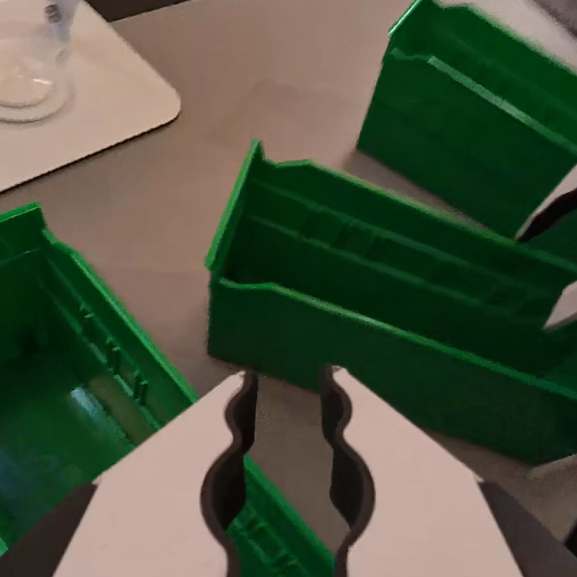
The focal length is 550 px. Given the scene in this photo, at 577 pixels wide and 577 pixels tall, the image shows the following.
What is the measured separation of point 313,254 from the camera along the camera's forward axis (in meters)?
0.41

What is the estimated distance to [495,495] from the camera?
85 mm

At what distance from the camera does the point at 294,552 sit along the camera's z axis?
0.23m

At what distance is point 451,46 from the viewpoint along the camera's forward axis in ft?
1.85

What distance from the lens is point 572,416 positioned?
13.01 inches

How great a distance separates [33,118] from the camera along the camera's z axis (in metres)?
0.46
